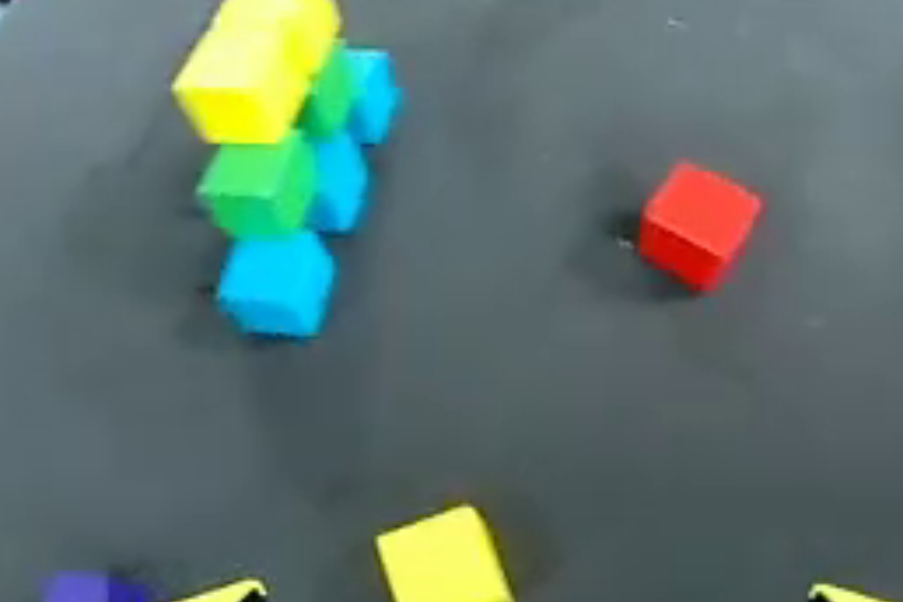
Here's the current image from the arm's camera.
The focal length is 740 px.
> Measure the width of the red cube seen at column 698, row 222 from the image. (Unit: inches) Just the number.
1.4
> The bright yellow cube seen at column 285, row 5 is how far from the camera (inches)? Just the number.
9.2
> Estimate the camera's range to the green cube seen at column 257, row 187. (Unit: inches) Just the number.
9.2
